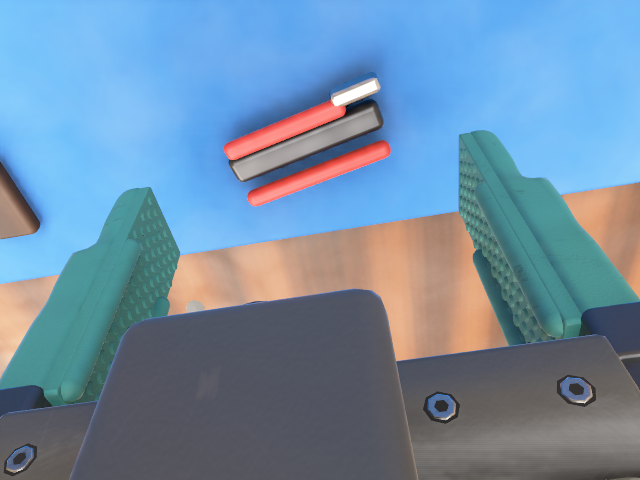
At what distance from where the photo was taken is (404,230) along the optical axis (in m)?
0.23

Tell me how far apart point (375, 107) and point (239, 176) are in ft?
0.19

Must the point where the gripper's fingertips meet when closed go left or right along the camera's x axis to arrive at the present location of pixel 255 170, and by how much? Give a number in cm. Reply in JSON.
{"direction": "left", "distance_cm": 2.2}

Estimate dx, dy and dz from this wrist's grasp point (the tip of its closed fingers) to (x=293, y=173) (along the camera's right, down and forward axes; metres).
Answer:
(-0.007, -0.014, 0.044)

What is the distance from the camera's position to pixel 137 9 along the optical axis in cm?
16.1

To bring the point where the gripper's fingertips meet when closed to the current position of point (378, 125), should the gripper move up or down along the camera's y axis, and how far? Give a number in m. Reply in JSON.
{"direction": "up", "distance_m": 0.029}

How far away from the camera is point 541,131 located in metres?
0.19

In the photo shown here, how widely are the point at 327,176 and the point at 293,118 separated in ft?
0.09

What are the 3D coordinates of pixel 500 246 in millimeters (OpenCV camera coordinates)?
(40, 1, 109)

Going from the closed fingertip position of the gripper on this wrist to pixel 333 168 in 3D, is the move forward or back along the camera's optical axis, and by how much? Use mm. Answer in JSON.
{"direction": "forward", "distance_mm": 30}

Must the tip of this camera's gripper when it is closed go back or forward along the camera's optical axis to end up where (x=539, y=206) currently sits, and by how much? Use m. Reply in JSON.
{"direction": "back", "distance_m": 0.047}

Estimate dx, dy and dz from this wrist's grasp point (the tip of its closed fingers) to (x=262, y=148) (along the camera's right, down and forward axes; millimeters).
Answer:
(-18, -21, 26)

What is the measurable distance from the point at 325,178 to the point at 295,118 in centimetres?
2.6

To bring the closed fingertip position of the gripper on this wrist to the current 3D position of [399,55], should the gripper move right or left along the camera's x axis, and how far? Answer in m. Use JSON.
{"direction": "right", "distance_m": 0.032}

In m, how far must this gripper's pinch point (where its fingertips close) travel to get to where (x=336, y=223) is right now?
0.06

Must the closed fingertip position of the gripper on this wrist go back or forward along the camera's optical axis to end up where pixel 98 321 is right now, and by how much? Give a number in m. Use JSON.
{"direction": "back", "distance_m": 0.049}

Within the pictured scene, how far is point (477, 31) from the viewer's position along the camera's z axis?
0.556 ft

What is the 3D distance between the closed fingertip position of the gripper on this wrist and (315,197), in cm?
5.2

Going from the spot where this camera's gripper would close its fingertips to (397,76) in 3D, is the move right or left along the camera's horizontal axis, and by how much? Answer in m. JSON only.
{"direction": "right", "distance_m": 0.032}

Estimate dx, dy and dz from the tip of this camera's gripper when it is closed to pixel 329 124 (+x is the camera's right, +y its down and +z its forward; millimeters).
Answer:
(7, -29, 24)
